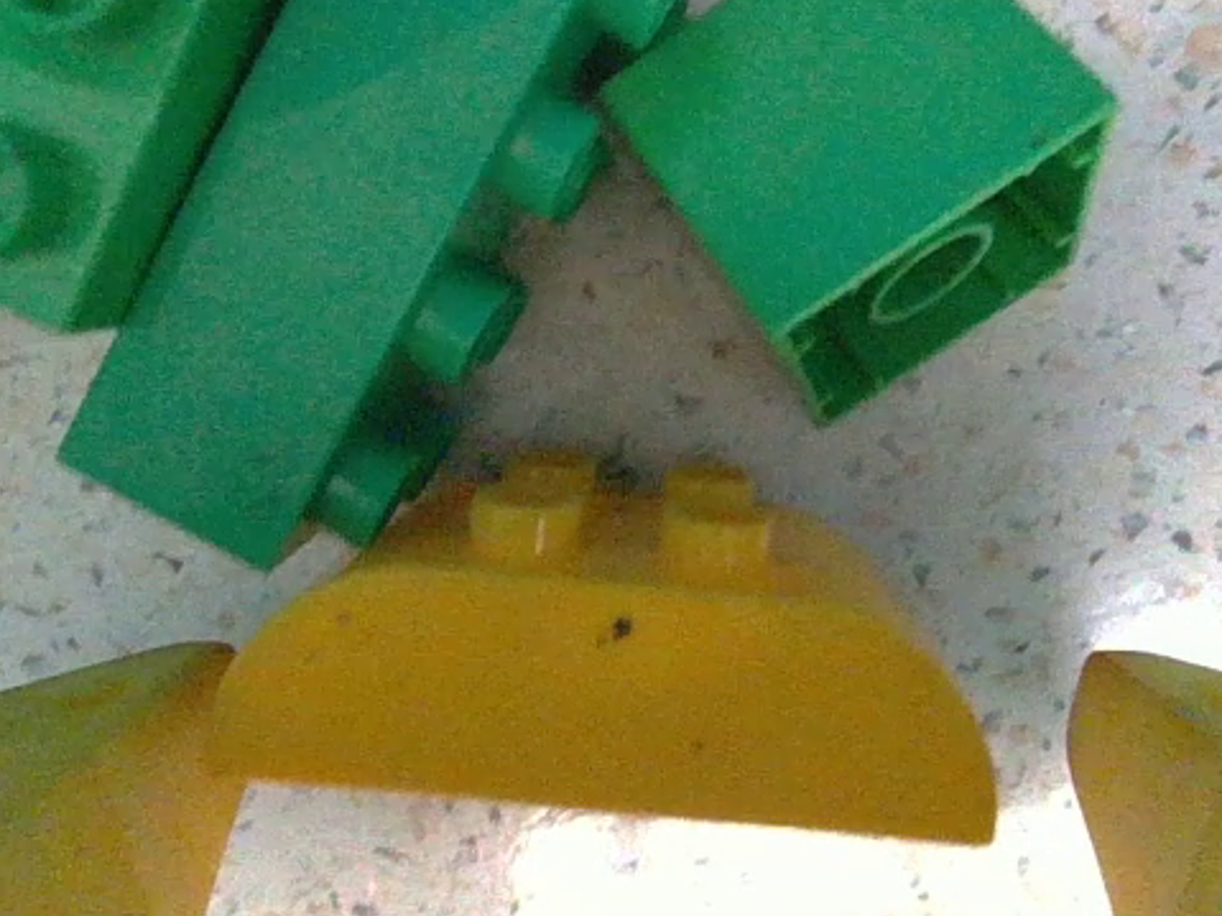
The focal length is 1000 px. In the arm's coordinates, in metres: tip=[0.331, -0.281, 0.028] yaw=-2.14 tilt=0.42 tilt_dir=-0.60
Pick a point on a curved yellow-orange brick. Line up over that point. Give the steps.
Curved yellow-orange brick: at (590, 736)
Going straight down, the gripper lands at: (656, 702)
Offset right in the picture ~ -0.005 m
Offset up in the picture ~ 0.004 m
Picture right, in the arm's axes = (cos(yaw), sin(yaw)) = (cos(-2.14), sin(-2.14)) = (-0.539, -0.842)
Picture up, in the arm's axes = (-sin(yaw), cos(yaw)) = (0.842, -0.539)
Move = offset right * picture right + offset up * picture up = -0.005 * (-0.539, -0.842) + 0.004 * (0.842, -0.539) = (0.006, 0.002) m
Goal = tip + move = (0.331, -0.281) + (0.006, 0.002) = (0.337, -0.279) m
Length of the move = sqrt(0.006**2 + 0.002**2) = 0.006 m
Lined up already (within 0.02 m)? 0.006 < 0.02, so yes
